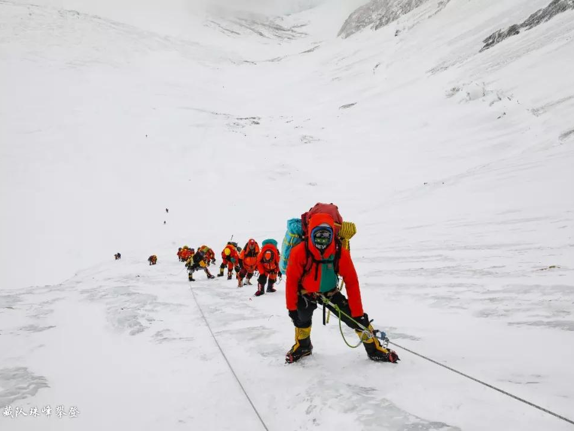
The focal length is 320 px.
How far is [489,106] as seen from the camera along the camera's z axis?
76.2ft

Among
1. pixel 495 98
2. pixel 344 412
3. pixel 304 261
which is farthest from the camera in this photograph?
pixel 495 98

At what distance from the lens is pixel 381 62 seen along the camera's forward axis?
164 ft

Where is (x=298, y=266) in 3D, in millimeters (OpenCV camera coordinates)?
(129, 575, 3679)

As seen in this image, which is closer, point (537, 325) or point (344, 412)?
point (344, 412)

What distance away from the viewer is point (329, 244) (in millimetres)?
3516

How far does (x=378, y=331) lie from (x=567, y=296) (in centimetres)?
284

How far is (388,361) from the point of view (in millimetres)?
3571

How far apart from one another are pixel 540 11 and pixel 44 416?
4448cm

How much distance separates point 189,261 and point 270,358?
7.52 m

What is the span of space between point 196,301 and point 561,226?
8.19 metres

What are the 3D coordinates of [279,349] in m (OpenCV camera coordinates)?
(-0.10, 1.81, 4.38)

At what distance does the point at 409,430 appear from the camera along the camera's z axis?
2494mm

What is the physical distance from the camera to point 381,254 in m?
9.36

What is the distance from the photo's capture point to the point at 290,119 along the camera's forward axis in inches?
1728

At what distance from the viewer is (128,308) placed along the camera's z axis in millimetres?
6846

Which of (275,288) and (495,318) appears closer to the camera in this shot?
(495,318)

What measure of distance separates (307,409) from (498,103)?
26.8 m

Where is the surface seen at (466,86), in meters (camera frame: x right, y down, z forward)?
(15.88, -11.37, 28.00)

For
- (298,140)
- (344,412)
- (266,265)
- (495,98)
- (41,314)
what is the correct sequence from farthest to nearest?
1. (298,140)
2. (495,98)
3. (266,265)
4. (41,314)
5. (344,412)

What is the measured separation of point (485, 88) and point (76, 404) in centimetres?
3131

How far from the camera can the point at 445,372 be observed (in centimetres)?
317

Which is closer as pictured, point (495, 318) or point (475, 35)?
point (495, 318)
